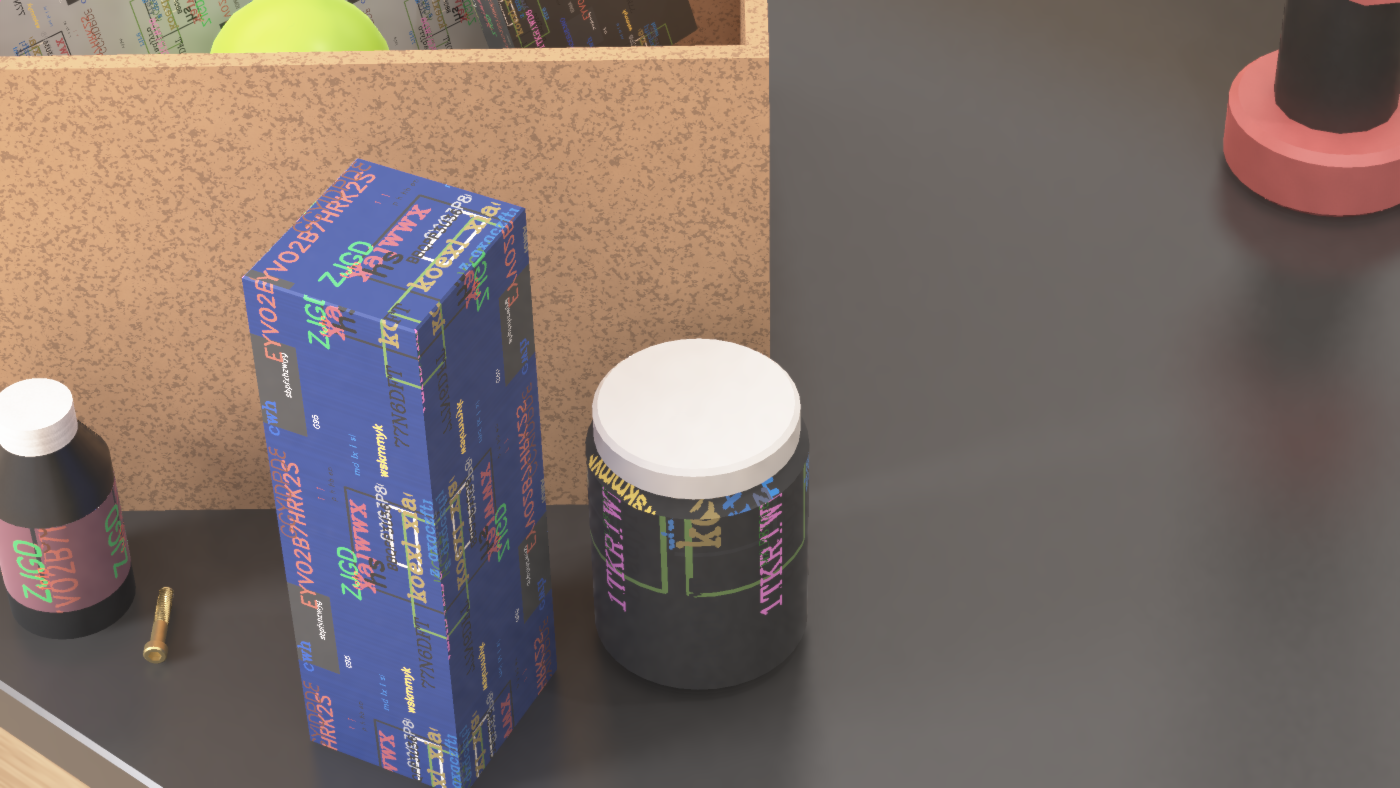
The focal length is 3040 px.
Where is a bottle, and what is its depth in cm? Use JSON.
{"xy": [59, 517], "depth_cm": 115.3}
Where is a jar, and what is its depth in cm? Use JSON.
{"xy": [698, 513], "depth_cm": 110.2}
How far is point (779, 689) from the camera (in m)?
1.167
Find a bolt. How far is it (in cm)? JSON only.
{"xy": [160, 628], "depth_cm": 118.7}
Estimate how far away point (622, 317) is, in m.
1.183
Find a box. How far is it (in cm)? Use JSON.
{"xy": [407, 468], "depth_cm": 102.4}
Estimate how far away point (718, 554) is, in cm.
111.4
